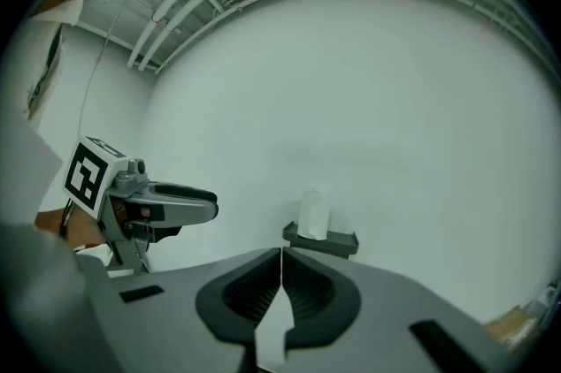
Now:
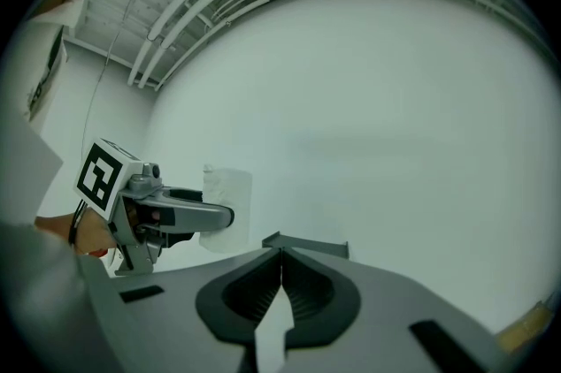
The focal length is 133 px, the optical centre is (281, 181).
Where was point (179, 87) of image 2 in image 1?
[182, 72]
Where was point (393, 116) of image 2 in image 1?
[401, 126]
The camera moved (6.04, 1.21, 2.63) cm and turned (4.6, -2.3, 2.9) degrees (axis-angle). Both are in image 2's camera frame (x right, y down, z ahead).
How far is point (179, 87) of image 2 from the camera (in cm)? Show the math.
In image 1: (182, 72)
Lens distortion: too large to triangulate
Depth by eye ≈ 87.6 cm
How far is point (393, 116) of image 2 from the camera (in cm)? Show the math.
In image 1: (401, 126)
Lens distortion: too large to triangulate
Depth by eye ≈ 24.7 cm
